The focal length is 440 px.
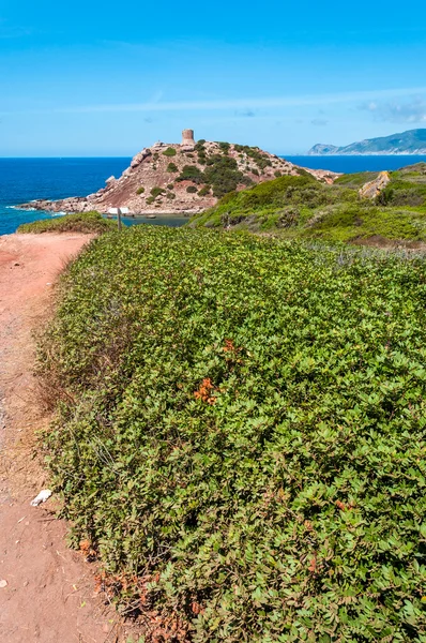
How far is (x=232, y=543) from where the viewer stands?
3.20 meters

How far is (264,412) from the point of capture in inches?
149

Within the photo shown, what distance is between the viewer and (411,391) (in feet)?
11.7

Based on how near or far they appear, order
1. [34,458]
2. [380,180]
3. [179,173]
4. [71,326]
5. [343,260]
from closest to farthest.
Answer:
[34,458] < [71,326] < [343,260] < [380,180] < [179,173]

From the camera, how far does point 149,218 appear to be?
202 feet

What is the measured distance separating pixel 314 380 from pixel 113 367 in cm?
280

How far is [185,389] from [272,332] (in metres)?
1.24

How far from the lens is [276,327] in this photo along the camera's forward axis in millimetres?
5102

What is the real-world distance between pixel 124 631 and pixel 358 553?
225cm

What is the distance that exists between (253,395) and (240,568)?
1.44 m

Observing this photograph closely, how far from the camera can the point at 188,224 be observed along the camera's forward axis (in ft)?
113

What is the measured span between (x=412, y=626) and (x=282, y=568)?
2.65 feet

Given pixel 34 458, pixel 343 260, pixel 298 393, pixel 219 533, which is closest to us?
pixel 219 533

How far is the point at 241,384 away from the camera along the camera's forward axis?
4.33 m

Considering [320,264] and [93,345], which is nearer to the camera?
[93,345]

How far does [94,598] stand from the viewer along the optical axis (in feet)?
13.1

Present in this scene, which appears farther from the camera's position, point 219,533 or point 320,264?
point 320,264

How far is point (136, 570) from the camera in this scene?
3.74 meters

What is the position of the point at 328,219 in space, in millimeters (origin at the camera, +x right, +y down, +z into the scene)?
(5268, -4680, 20031)

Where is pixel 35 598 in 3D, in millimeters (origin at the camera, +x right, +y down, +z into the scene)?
(-1626, 2539, 4016)

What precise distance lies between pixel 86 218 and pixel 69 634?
23731 millimetres

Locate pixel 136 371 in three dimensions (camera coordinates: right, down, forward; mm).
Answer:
(-904, 588, 5168)

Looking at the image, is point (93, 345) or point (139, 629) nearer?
point (139, 629)
